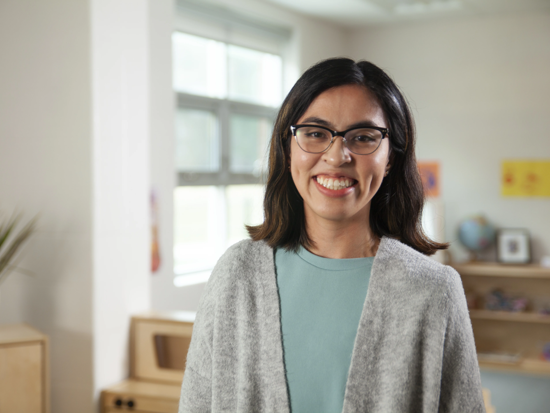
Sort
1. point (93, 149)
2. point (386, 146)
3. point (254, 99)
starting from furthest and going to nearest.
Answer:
point (254, 99) → point (93, 149) → point (386, 146)

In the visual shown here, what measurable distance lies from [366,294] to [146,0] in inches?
85.7

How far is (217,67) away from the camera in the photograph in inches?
180

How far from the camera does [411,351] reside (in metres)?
0.94

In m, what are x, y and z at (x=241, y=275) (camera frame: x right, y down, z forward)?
(-0.06, 0.13, 1.11)

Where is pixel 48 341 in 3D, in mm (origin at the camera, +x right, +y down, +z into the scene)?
(-897, 532, 2244)

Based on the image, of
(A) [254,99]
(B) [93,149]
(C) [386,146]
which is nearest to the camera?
(C) [386,146]

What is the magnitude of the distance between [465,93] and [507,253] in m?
1.59

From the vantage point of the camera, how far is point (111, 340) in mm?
2479

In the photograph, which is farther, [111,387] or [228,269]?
[111,387]

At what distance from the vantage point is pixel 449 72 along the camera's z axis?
224 inches

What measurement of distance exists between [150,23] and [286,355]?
310 cm

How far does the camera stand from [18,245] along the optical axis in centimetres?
236

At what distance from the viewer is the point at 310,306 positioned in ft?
3.42

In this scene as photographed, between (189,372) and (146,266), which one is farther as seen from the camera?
(146,266)

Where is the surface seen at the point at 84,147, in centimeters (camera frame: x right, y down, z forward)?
(-80, -25, 238)

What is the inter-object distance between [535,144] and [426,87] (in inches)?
46.0

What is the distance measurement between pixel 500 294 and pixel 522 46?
2.33 m

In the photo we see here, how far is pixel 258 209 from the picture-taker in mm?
4733

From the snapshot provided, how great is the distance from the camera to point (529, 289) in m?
5.40

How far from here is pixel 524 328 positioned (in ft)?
17.7

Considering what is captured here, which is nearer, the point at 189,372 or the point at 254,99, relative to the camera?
the point at 189,372

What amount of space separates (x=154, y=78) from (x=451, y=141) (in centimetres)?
323
